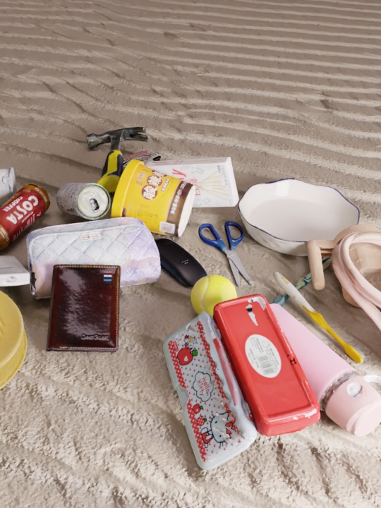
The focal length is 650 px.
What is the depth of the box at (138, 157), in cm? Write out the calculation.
Edges: (105, 188), (157, 152)
Real span across the line of sight ~ 12.1 cm
Apparent span = sqrt((157 - 105)**2 + (188 - 152)**2) = 63 px
Depth = focal length * real span / apparent span = 650 * 12.1 / 63 = 124.8 cm
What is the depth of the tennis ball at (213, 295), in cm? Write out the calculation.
Edges: (193, 308), (231, 281)
Real span across the line of sight ~ 6.6 cm
Apparent span = sqrt((231 - 193)**2 + (308 - 281)**2) = 47 px
Depth = focal length * real span / apparent span = 650 * 6.6 / 47 = 91.3 cm
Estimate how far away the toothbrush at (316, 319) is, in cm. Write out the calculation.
Edges: (274, 273), (362, 362)
Real span across the line of sight ~ 17.7 cm
Apparent span = sqrt((362 - 274)**2 + (362 - 273)**2) = 125 px
Depth = focal length * real span / apparent span = 650 * 17.7 / 125 = 92.0 cm
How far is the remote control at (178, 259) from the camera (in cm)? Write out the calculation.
Edges: (155, 240), (200, 278)
Real span across the line of sight ~ 9.4 cm
Apparent span = sqrt((200 - 155)**2 + (278 - 240)**2) = 59 px
Depth = focal length * real span / apparent span = 650 * 9.4 / 59 = 103.6 cm
